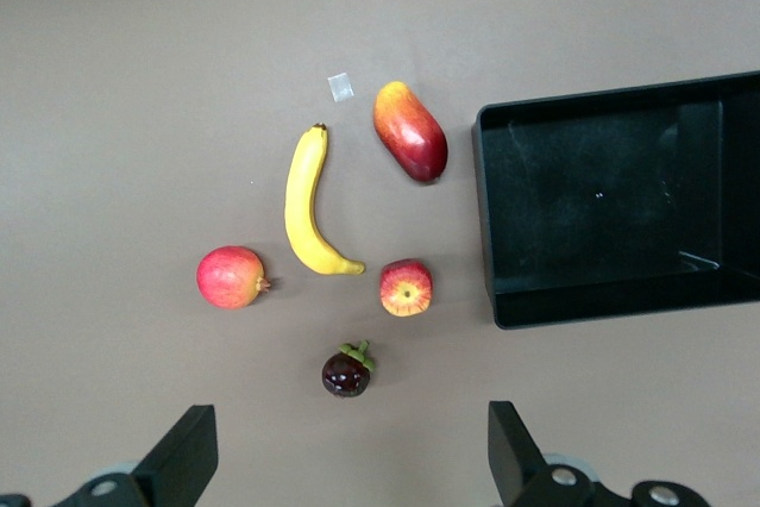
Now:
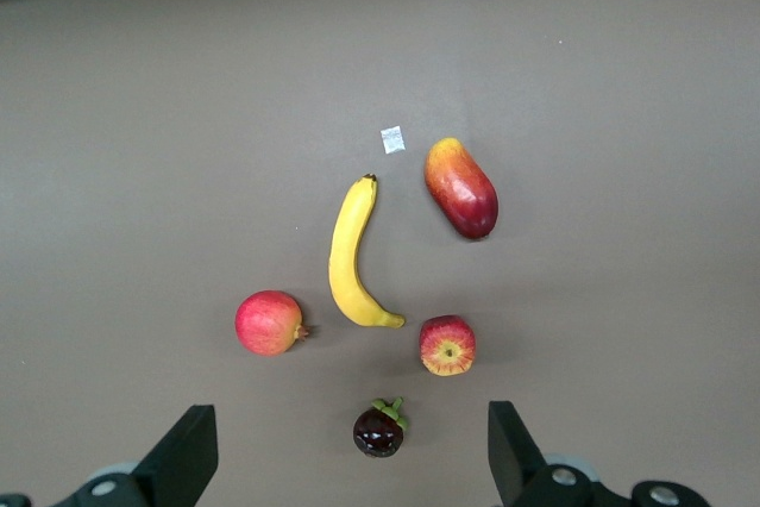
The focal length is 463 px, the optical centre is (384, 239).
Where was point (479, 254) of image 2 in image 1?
[432, 196]
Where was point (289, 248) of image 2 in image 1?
[245, 202]
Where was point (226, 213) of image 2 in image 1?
[178, 171]
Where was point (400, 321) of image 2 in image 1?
[360, 268]
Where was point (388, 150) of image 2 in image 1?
[337, 98]
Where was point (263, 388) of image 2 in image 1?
[232, 341]
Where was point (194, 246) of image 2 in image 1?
[149, 207]
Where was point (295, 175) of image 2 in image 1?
[245, 128]
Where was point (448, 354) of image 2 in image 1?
[406, 295]
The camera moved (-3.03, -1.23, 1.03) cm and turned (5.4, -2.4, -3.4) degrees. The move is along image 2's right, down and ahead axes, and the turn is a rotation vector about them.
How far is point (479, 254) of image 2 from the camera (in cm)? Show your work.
In image 1: (432, 196)
Lens distortion: small
Without the rotation = (432, 196) rotated by (-5.4, 2.4, 3.4) degrees = (453, 243)
Disparity in x = 453 - 479 = -26 px
Pixels from centre = 453 - 384 = 69 px
Depth = (focal length * move right - pixels from centre * move ahead) / disparity = (463 * (-3.03) - 69 * 1.03) / (-26) = (-1402.89 - 71.07) / (-26) = -1473.96 / (-26) = 56.7 cm
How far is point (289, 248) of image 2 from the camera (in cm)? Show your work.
In image 1: (245, 202)
Lens distortion: small
Without the rotation = (245, 202) rotated by (-5.4, 2.4, 3.4) degrees = (267, 238)
Disparity in x = 267 - 289 = -22 px
Pixels from centre = 267 - 384 = -117 px
Depth = (focal length * move right - pixels from centre * move ahead) / disparity = (463 * (-3.03) - (-117) * 1.03) / (-22) = (-1402.89 - (-120.51)) / (-22) = -1282.38 / (-22) = 58.3 cm
